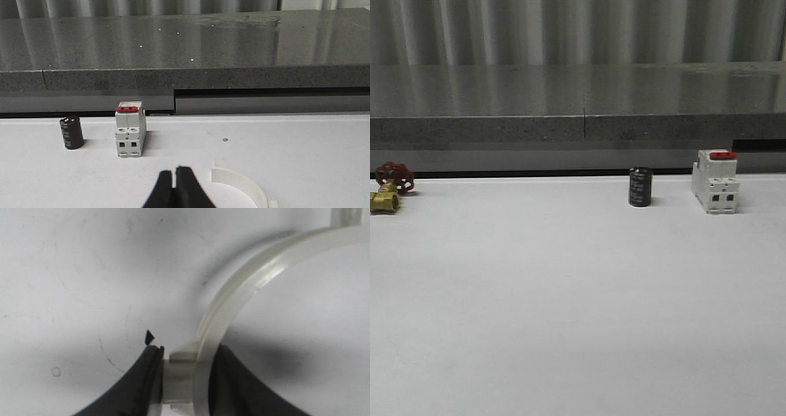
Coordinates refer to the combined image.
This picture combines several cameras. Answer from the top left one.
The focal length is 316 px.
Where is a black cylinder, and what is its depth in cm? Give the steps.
Pixel: (70, 133)
Endpoints: (68, 116), (75, 148)
Apparent size = √((75 - 68)² + (148 - 116)²) = 33 px
Real size ≈ 5.3 cm
Distance from the camera = focal length · real size / apparent size = 316 · 5.3 / 33 = 50.8 cm
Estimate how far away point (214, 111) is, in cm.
60.7
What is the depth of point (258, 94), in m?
0.593
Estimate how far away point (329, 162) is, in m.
0.449
